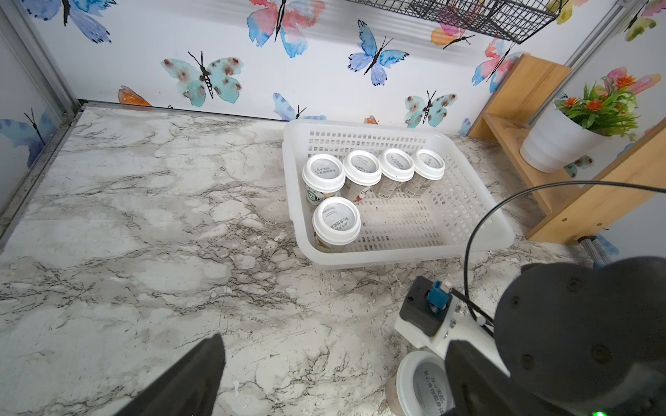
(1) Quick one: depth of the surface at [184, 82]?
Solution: 51.7 cm
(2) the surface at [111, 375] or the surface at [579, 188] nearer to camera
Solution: The surface at [111, 375]
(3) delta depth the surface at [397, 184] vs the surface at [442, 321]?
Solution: 24.0 cm
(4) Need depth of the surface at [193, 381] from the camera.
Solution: 7.7 cm
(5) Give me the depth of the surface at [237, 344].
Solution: 30.3 cm
